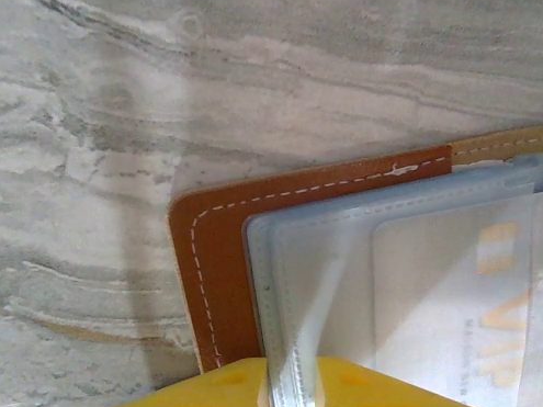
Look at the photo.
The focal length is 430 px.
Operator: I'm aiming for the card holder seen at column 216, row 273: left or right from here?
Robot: Left
